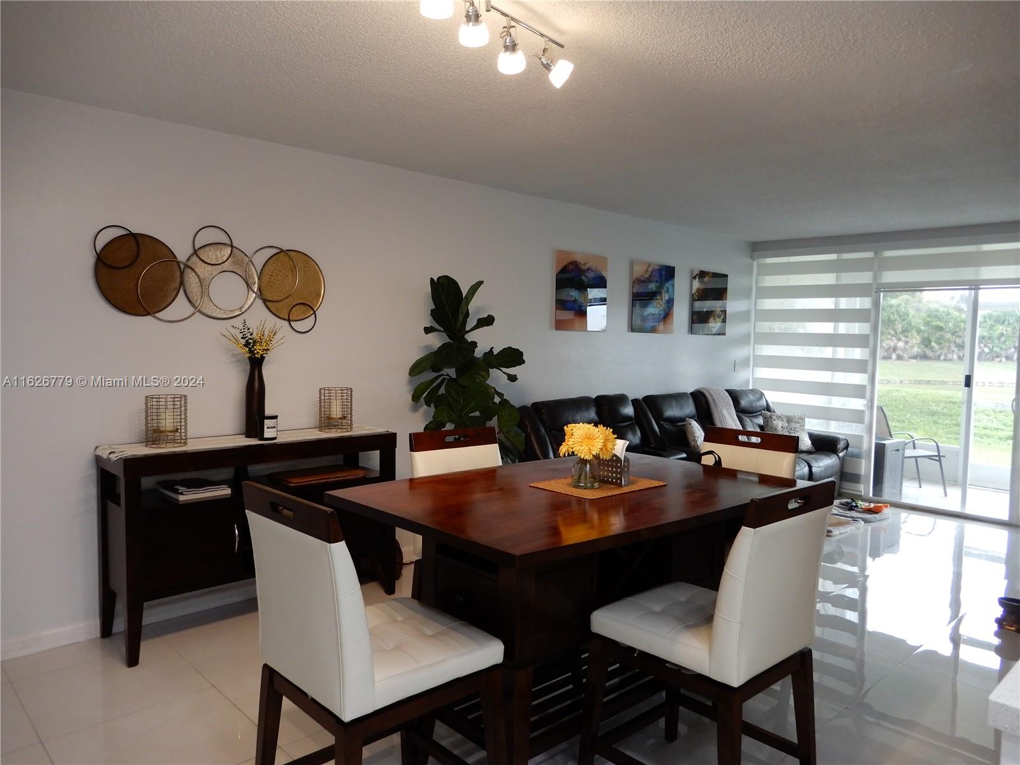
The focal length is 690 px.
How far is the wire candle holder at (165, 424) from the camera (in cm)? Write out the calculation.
Edges: (165, 393), (165, 448)
Physical size ~ 26.1 cm
Size in the image = 448 - 393 = 55 px
Depth = focal length * physical size / size in the image = 690 * 26.1 / 55 = 327.4 cm
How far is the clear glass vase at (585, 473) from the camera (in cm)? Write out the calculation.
Edges: (585, 458), (585, 489)
Physical size ~ 11.8 cm
Size in the image = 489 - 458 = 31 px
Depth = focal length * physical size / size in the image = 690 * 11.8 / 31 = 262.6 cm
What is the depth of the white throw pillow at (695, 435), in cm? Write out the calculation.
Edges: (691, 418), (699, 451)
Physical size ~ 29.3 cm
Size in the image = sqrt((699 - 691)**2 + (451 - 418)**2) = 34 px
Depth = focal length * physical size / size in the image = 690 * 29.3 / 34 = 594.6 cm
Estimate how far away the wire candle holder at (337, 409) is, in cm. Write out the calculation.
Edges: (335, 386), (335, 432)
Physical size ~ 26.5 cm
Size in the image = 432 - 386 = 46 px
Depth = focal length * physical size / size in the image = 690 * 26.5 / 46 = 397.5 cm
